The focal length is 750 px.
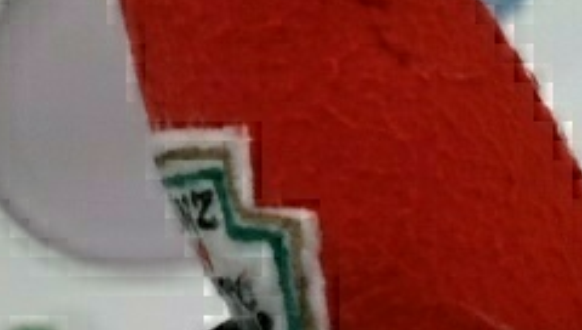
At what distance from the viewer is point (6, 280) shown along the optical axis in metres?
0.515

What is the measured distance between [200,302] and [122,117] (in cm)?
14.0

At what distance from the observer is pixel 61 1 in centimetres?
49.7

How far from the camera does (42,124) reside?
508 mm

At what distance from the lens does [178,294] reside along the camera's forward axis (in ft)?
1.721

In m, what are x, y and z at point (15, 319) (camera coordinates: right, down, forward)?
(-0.193, 0.108, 0.515)

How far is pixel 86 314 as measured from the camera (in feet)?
1.702

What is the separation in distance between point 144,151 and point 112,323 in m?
0.124

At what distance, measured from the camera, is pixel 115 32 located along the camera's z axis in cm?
50.3

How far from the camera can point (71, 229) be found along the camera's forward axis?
0.509 metres

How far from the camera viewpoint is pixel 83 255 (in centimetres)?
51.3

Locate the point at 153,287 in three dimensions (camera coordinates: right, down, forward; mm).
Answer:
(-97, 87, 523)

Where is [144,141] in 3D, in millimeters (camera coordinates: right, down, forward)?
(-101, -16, 512)

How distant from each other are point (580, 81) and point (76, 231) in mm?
358

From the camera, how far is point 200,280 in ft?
1.717
